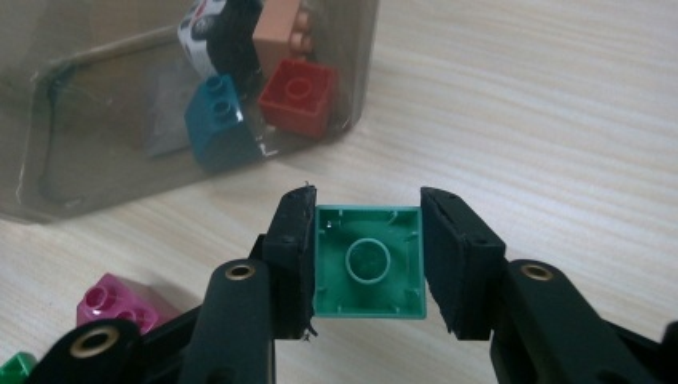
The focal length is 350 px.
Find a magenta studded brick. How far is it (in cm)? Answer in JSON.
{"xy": [119, 300], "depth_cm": 13.3}
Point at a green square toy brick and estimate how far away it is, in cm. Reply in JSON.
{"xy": [368, 236], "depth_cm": 10.1}
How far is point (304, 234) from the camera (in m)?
0.078
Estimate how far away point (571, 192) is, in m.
0.172
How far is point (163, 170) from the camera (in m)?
0.191
